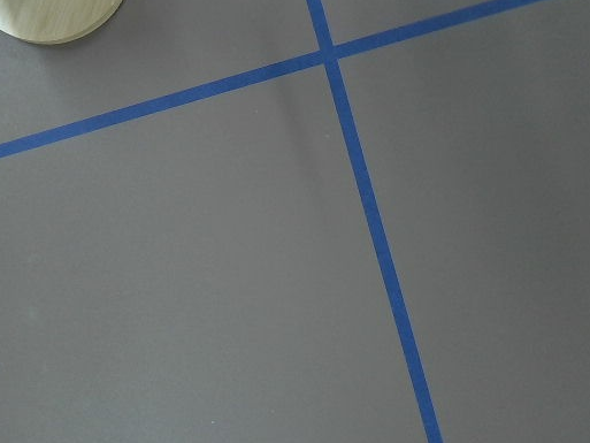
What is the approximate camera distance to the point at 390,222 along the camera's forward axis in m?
0.384

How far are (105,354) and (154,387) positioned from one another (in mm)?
44

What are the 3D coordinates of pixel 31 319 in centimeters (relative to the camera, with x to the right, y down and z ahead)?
(-19.6, 7.3, 39.0)

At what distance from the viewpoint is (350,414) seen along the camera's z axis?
15.30 inches

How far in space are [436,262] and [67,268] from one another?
0.881 ft

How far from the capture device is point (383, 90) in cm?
38.1

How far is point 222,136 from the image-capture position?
384 mm

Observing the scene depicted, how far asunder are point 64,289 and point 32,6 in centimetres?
20.5

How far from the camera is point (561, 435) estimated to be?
1.267 feet

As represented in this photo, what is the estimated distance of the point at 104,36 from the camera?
38.3cm

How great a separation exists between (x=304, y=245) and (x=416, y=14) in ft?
0.594

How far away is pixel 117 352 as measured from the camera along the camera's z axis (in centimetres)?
39.0

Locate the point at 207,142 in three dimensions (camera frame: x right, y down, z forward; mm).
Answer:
(-63, -57, 384)

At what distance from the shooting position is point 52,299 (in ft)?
1.278

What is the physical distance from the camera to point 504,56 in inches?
14.93

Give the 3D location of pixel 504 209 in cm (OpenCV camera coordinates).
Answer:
(14.6, -0.8, 38.2)

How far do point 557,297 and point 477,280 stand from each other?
0.056 meters

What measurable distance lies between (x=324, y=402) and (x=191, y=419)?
99 mm
